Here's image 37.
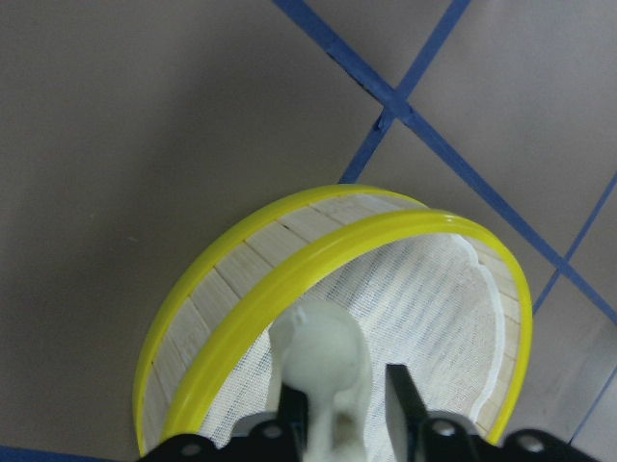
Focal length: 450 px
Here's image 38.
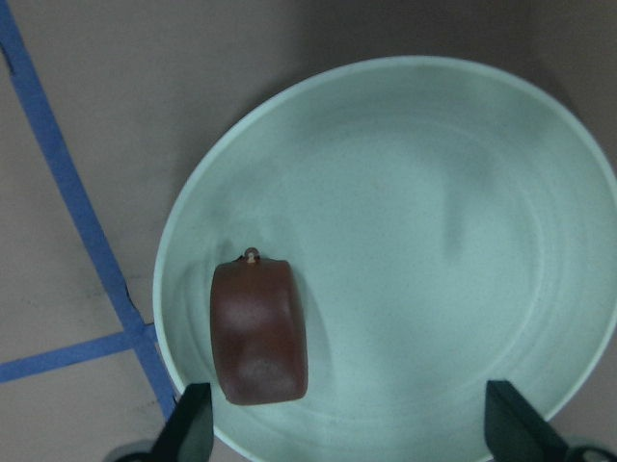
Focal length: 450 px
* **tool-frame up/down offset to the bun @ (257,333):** up by 1.8 centimeters
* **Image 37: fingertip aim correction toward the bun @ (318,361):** left by 1.0 centimeters, up by 1.6 centimeters
